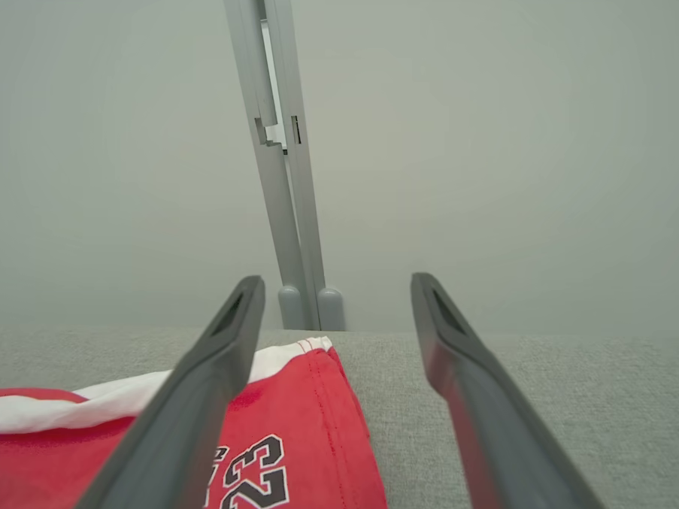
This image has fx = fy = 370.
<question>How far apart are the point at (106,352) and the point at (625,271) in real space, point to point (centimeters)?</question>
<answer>~59.9 centimeters.</answer>
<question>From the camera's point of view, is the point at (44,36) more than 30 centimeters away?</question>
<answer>Yep.</answer>
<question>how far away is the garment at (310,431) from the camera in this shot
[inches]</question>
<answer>~7.3 inches.</answer>
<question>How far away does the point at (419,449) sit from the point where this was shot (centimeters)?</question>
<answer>~19.3 centimeters.</answer>
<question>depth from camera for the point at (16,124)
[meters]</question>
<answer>~0.556 meters.</answer>
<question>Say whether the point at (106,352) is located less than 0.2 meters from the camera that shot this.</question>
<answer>Nope.</answer>
